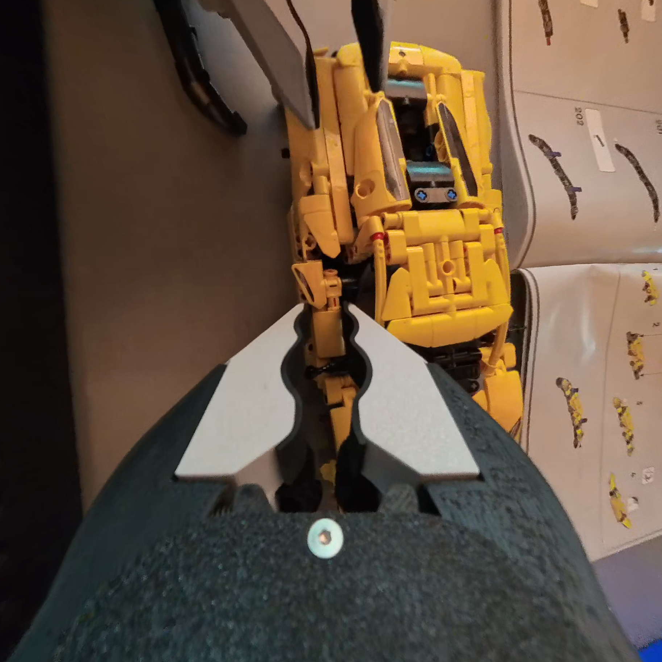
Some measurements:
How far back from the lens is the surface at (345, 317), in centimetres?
12.6 centimetres
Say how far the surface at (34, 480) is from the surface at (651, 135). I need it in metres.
0.491 metres
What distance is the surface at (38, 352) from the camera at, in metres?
0.141 metres
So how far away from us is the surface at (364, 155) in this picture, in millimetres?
137 millimetres
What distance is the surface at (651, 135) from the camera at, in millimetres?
252 millimetres
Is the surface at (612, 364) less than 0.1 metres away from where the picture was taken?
Nope
